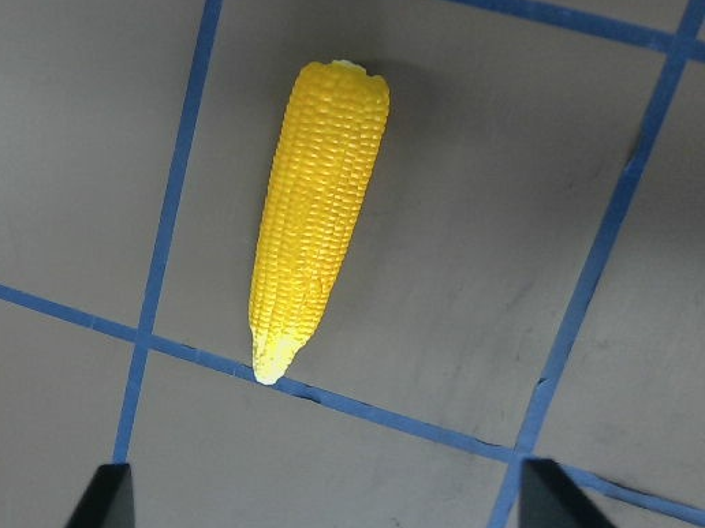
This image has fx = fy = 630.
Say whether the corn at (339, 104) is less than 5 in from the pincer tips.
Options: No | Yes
No
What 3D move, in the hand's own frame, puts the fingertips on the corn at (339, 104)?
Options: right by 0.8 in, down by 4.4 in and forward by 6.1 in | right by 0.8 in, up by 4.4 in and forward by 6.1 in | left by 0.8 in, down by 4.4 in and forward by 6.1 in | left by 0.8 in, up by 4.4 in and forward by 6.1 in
right by 0.8 in, up by 4.4 in and forward by 6.1 in
